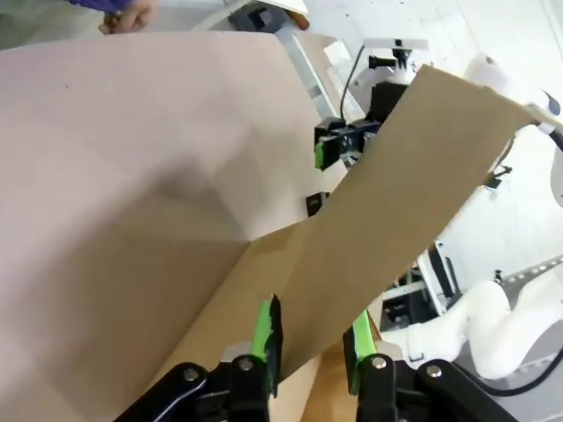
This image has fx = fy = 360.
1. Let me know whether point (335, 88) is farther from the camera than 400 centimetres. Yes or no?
No.
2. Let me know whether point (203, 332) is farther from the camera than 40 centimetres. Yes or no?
No.
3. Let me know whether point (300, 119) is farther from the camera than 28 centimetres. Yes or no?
Yes.
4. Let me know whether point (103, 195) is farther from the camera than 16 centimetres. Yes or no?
Yes.
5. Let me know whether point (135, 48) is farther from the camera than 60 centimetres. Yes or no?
No.
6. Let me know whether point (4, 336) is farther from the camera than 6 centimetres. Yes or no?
Yes.
